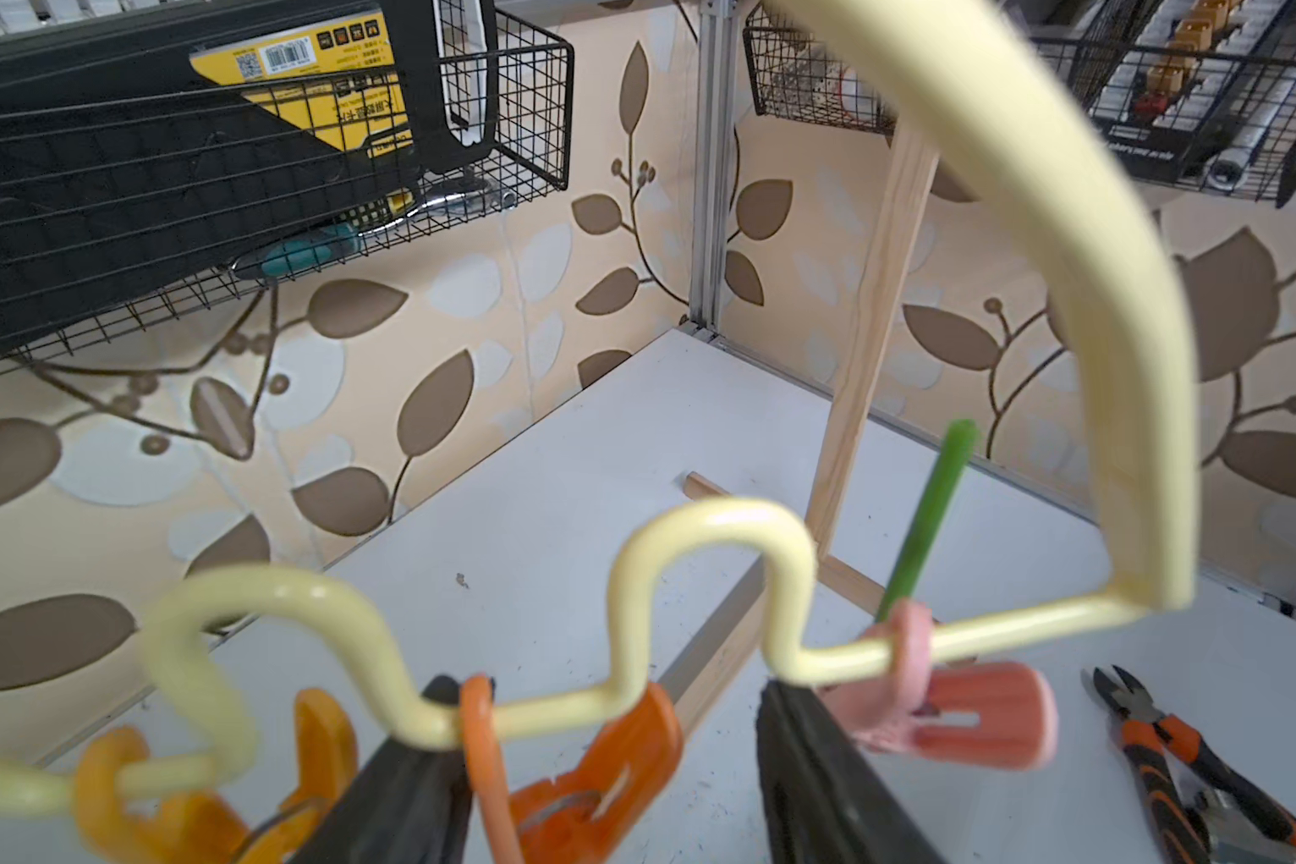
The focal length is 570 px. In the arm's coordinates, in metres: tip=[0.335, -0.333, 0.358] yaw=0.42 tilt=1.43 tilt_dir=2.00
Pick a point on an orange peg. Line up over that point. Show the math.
Orange peg: at (591, 766)
Where the gripper would land: (620, 703)
Error right in the image ~ -0.005 m
Error up in the image ~ -0.004 m
Image right, in the arm's axes = (cos(yaw), sin(yaw)) = (cos(0.42), sin(0.42)) = (0.913, 0.408)
Image up, in the arm's axes = (-sin(yaw), cos(yaw)) = (-0.408, 0.913)
Move = error right * image right + error up * image up = -0.005 * (0.913, 0.408) + (-0.004) * (-0.408, 0.913) = (-0.003, -0.006) m
Goal = tip + move = (0.335, -0.333) + (-0.003, -0.006) = (0.332, -0.339) m
Distance to move = sqrt((-0.003)**2 + (-0.006)**2) = 0.007 m
Lined up already (within 0.02 m)? 0.007 < 0.02, so yes
